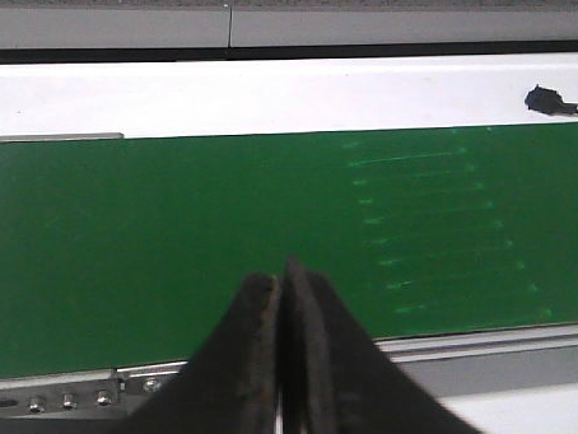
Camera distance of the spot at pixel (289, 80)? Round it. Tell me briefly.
Somewhere near 54 cm.
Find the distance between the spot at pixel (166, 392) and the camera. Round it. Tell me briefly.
8 cm.
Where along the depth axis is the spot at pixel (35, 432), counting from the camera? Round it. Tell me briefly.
The camera is 28 cm from the spot at pixel (35, 432).
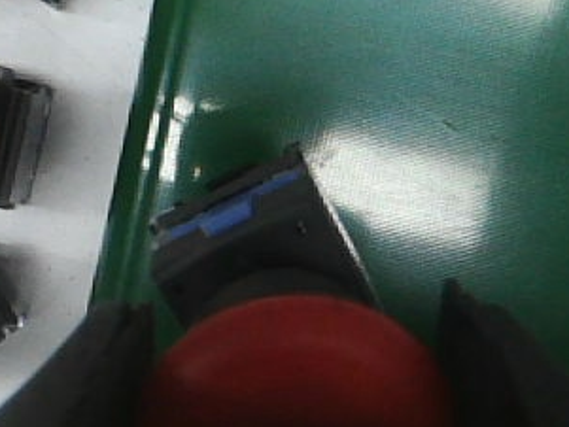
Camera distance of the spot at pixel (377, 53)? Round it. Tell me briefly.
Somewhere near 21 cm.
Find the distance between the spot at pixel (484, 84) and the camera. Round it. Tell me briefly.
21 cm.
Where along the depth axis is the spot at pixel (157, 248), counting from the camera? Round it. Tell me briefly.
The camera is 15 cm from the spot at pixel (157, 248).
